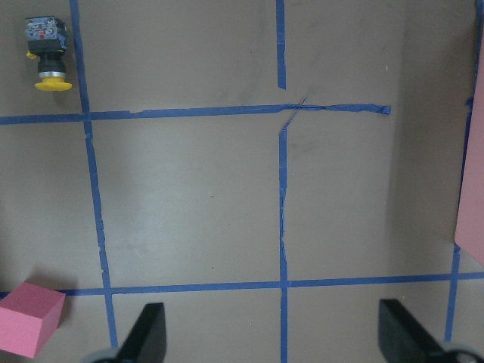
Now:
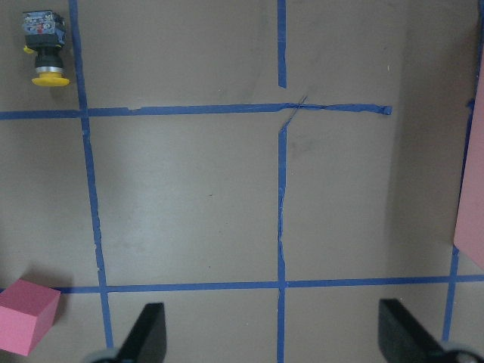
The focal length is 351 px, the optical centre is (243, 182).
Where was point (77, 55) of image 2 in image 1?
[79, 60]
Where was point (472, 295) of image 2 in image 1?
[474, 292]
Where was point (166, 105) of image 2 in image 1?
[168, 108]
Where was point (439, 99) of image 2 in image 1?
[437, 98]
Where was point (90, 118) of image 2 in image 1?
[92, 121]
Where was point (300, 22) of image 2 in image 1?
[299, 24]
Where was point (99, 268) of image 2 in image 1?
[103, 270]
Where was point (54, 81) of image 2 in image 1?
[57, 85]
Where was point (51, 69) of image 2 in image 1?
[54, 73]
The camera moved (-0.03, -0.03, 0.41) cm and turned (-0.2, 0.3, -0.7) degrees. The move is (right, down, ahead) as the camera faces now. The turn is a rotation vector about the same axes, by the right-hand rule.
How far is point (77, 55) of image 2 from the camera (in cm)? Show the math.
Match in image 1: (79, 60)
Lens distortion: small
Corrected for the turn = (79, 60) rotated by (0.2, -0.3, 0.7) degrees = (78, 56)
Disparity in x = 78 - 77 = 1 px, too small to triangulate
Depth ≈ 41.7 cm
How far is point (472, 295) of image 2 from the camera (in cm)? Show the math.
Match in image 1: (474, 292)
Lens distortion: small
Corrected for the turn = (474, 292) rotated by (0.2, -0.3, 0.7) degrees = (470, 293)
Disparity in x = 470 - 472 = -2 px, too small to triangulate
Depth ≈ 48.3 cm
